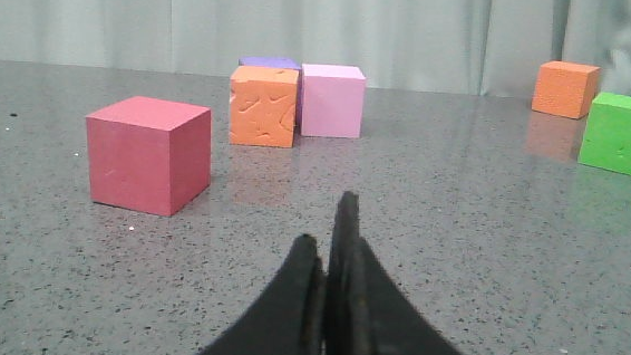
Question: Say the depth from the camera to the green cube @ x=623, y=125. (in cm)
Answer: 50.3 cm

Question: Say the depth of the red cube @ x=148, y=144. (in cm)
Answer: 34.9 cm

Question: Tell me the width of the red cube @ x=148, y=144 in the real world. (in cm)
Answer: 8.0 cm

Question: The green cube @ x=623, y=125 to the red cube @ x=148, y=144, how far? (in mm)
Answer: 412 mm

